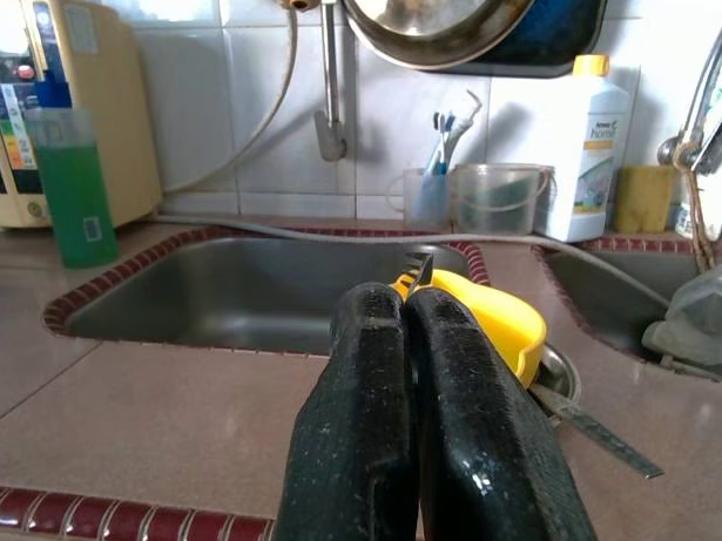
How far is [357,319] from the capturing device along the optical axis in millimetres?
82

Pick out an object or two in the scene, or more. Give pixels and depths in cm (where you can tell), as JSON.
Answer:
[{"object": "bowl", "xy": [500, 324], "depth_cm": 30.2}, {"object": "fork", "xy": [418, 272]}]

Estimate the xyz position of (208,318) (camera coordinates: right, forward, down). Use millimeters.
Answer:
(-214, 673, 67)

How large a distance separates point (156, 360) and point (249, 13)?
52.2cm

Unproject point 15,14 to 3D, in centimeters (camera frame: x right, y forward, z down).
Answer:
(-37.5, 52.3, -27.8)

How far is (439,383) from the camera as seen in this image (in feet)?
0.218

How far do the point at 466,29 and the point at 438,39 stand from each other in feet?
0.112

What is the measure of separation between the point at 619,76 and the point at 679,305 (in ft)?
1.011

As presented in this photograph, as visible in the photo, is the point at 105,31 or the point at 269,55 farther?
the point at 269,55

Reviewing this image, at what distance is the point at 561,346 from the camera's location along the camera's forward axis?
1.182ft

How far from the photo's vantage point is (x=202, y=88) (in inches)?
27.41

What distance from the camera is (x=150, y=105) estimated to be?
71.2cm

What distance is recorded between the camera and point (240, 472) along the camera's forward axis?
0.249 meters

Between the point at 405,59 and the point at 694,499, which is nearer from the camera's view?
the point at 694,499

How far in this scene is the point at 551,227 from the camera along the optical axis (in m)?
0.613

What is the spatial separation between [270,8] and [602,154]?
479 millimetres

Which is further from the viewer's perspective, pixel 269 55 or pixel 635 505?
pixel 269 55

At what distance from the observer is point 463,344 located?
0.237ft
